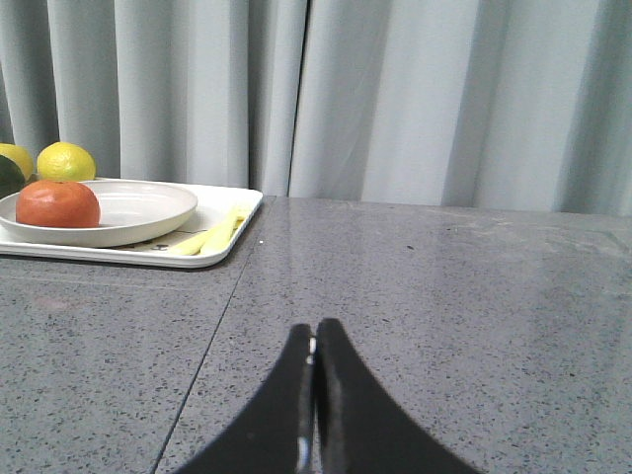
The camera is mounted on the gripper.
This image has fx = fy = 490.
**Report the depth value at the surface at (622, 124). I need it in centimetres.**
The surface at (622, 124) sits about 69.6 centimetres away.

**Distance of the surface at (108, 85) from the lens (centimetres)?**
Close to 71.3 centimetres.

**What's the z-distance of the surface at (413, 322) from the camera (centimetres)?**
Around 37.7 centimetres.

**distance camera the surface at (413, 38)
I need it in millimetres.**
Somewhere near 660 millimetres.

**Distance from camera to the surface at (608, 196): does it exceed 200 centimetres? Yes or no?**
no

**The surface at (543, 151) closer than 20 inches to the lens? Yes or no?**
no

